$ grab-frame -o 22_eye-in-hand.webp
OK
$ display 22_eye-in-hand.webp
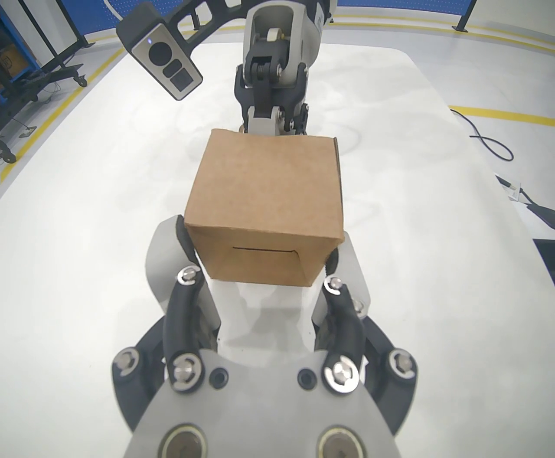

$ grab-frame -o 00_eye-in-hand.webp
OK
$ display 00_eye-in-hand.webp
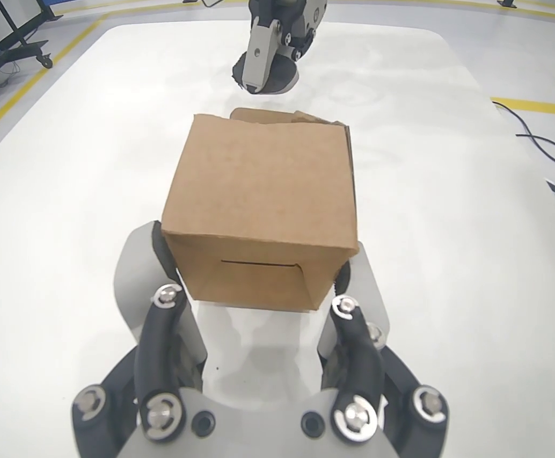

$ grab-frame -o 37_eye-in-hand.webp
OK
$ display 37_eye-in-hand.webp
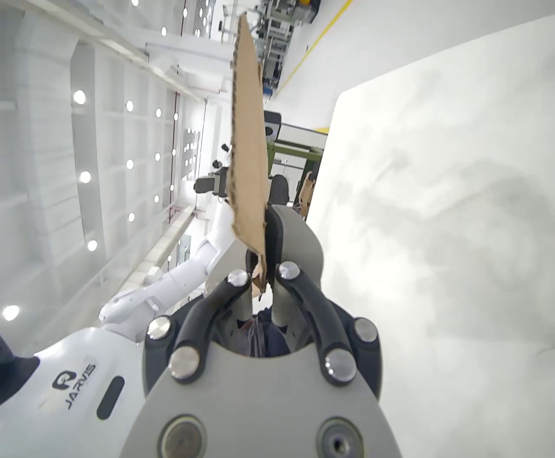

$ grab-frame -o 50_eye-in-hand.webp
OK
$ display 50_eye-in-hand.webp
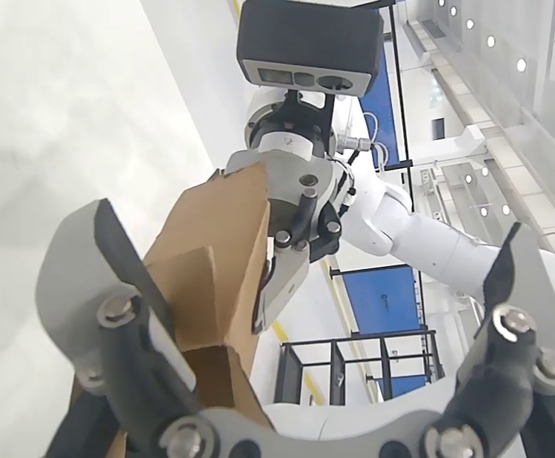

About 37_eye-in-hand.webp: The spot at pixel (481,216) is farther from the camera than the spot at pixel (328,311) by 5.6 inches.
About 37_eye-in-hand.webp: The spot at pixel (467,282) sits 8.6 inches from the camera.
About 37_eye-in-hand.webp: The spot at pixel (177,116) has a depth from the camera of 261.2 inches.
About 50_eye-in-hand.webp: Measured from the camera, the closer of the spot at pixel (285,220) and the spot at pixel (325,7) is the spot at pixel (325,7).
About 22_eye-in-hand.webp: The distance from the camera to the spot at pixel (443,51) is 65.6 inches.
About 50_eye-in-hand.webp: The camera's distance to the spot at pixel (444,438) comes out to 2.1 inches.
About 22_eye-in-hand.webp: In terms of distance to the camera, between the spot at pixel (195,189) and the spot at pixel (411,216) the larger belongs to the spot at pixel (411,216).
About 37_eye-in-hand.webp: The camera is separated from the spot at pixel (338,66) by 76.1 inches.
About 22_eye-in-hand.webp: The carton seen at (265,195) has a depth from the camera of 4.1 inches.
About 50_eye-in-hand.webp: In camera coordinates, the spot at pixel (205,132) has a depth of 78.6 inches.
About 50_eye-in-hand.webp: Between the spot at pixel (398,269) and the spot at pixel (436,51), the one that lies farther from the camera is the spot at pixel (436,51).
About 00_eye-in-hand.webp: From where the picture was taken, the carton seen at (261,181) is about 4.3 inches away.
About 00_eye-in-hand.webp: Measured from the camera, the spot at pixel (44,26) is 93.1 inches away.
